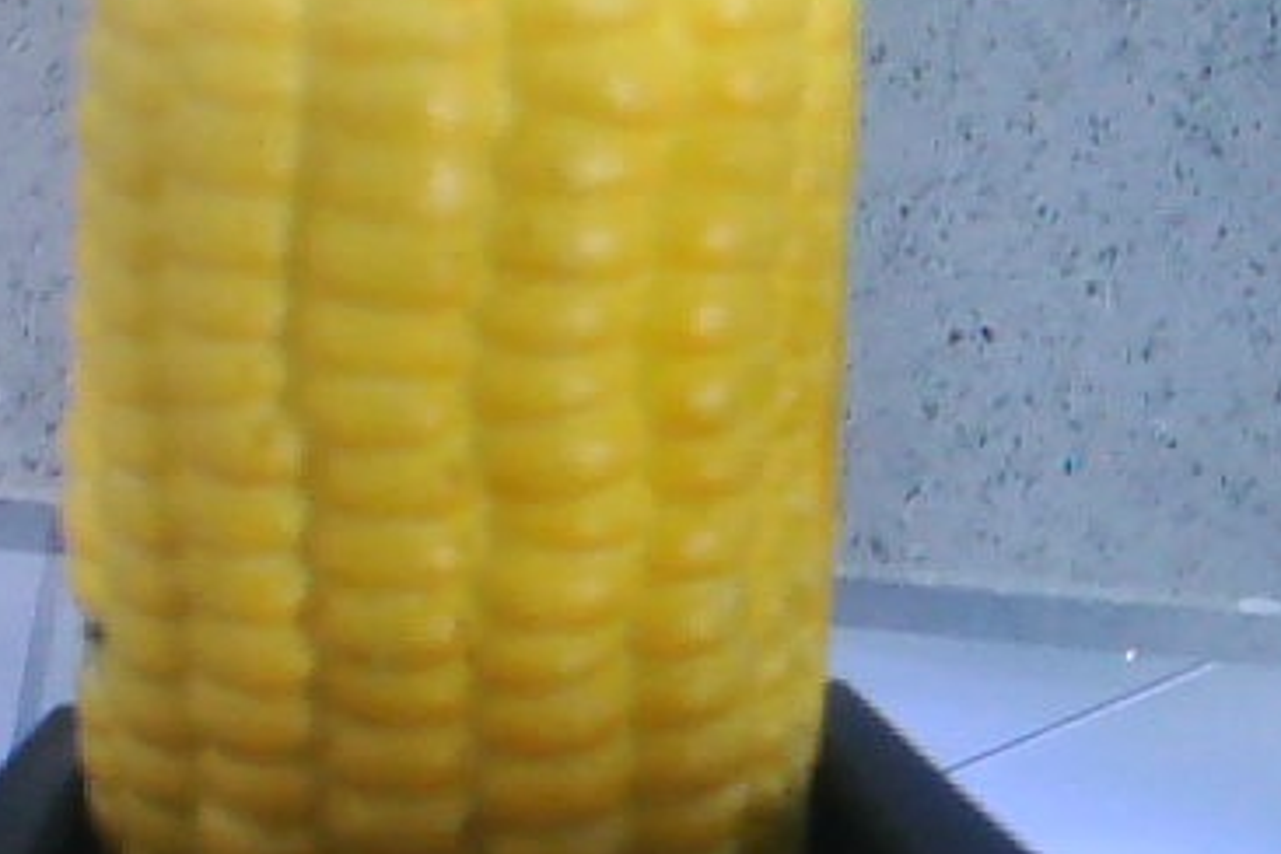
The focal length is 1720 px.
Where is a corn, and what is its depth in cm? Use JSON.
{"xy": [470, 99], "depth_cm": 8.4}
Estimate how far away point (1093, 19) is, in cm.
35.3
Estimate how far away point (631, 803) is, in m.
0.093
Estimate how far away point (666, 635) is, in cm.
8.9
